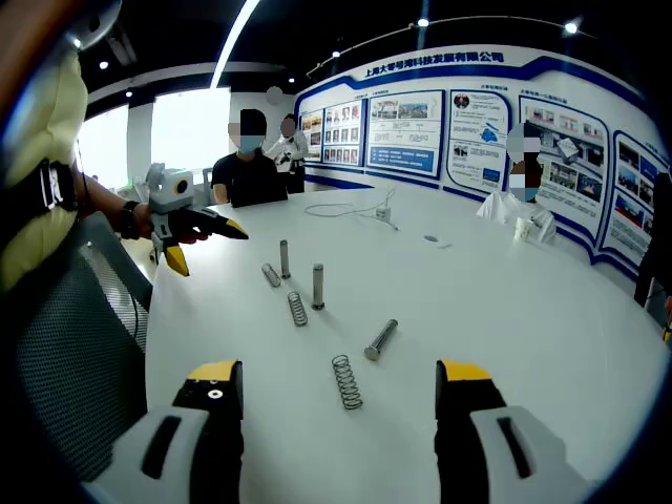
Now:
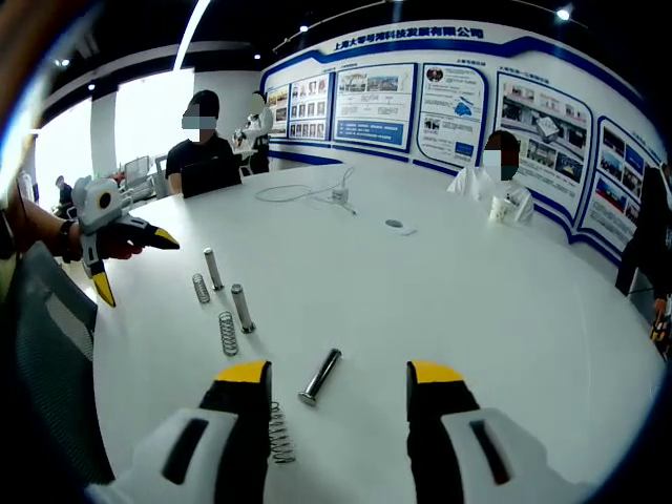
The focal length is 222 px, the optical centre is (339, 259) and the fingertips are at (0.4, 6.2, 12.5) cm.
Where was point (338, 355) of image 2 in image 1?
[395, 324]
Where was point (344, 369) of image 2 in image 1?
[400, 335]
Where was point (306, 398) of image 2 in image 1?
[372, 352]
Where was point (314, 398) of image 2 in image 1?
[379, 352]
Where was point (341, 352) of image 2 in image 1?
[397, 323]
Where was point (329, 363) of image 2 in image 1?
[389, 328]
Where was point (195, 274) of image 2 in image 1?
[264, 264]
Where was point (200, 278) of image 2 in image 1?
[269, 267]
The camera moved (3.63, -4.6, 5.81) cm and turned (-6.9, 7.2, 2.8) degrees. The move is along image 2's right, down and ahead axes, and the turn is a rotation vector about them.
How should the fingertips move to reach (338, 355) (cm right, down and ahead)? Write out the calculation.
Same point in image 1: (395, 324)
Lens distortion: small
With the camera's turn undone = (395, 324) rotated by (6.9, -7.2, -2.8) degrees = (367, 293)
Parallax in y = 293 − 355 = -62 px
Pixels from centre = 293 − 259 = 34 px
Depth = (focal length × move down − pixels from centre × move ahead) ÷ parallax = (222 × (-4.6) − 34 × 5.81) ÷ (-62) = (-1021.2 − 197.54) ÷ (-62) = -1218.74 ÷ (-62) = 19.7 cm
Right of the camera ≈ -0.1 cm
Down from the camera ≈ 9.1 cm
Offset = (right, down, depth) − fingertips = (-0.1, 9.1, 19.7) − (0.4, 6.2, 12.5) = (-0.5, 2.9, 7.2) cm
Between the fingers? no
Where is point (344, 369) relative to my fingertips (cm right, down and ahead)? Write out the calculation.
Same point in image 1: (400, 335)
Lens distortion: small
With the camera's turn undone = (400, 335) rotated by (6.9, -7.2, -2.8) degrees = (372, 302)
Parallax in y = 302 − 369 = -67 px
Pixels from centre = 302 − 259 = 43 px
Depth = (focal length × move down − pixels from centre × move ahead) ÷ parallax = (222 × (-4.6) − 43 × 5.81) ÷ (-67) = (-1021.2 − 249.83) ÷ (-67) = -1271.03 ÷ (-67) = 19.0 cm
Right of the camera ≈ 0.5 cm
Down from the camera ≈ 10.2 cm
Offset = (right, down, depth) − fingertips = (0.5, 10.2, 19.0) − (0.4, 6.2, 12.5) = (0.1, 4.0, 6.5) cm
Between the fingers? no
